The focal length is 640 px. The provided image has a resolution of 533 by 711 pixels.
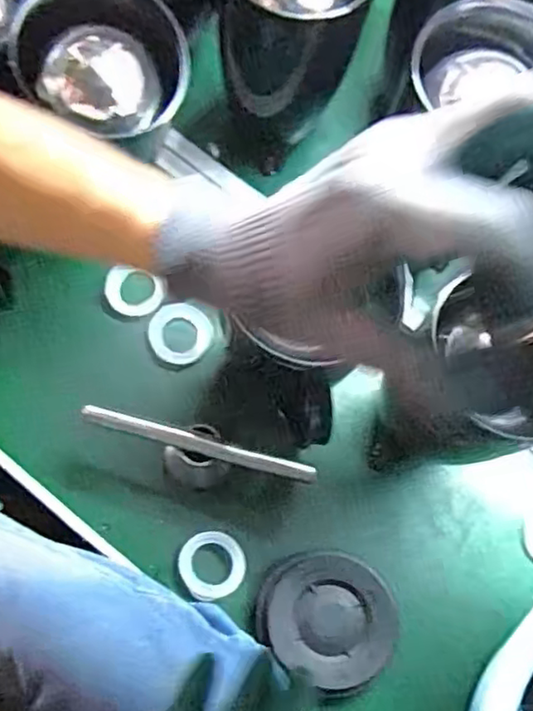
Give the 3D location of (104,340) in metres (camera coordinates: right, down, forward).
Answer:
(-0.161, -0.014, 0.628)

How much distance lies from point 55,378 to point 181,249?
1.280ft

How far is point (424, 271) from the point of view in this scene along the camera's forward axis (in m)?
0.239

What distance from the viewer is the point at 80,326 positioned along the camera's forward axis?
633 mm

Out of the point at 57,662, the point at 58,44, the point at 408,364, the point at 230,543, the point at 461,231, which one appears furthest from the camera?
the point at 230,543

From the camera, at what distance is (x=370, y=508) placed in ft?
1.954

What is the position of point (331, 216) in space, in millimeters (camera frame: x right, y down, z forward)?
(22, -49, 241)

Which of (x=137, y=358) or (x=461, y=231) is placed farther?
(x=137, y=358)

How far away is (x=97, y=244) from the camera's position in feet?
1.063

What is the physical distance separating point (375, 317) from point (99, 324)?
1.408 ft

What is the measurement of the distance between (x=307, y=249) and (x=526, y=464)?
0.450 m

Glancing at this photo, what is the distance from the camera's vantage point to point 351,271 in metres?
0.249

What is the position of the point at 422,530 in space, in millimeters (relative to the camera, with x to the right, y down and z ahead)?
(145, 164, 598)

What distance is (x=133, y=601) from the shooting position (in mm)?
454

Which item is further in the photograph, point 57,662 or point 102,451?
point 102,451

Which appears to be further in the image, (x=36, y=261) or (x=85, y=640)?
(x=36, y=261)

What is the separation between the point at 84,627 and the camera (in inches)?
17.07

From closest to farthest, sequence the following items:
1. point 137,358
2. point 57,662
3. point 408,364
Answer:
point 408,364
point 57,662
point 137,358

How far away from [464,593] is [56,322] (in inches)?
18.44

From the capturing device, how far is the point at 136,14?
515 mm

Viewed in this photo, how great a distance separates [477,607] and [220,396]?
0.304 metres

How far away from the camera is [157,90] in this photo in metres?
0.537

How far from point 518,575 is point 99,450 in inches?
15.95
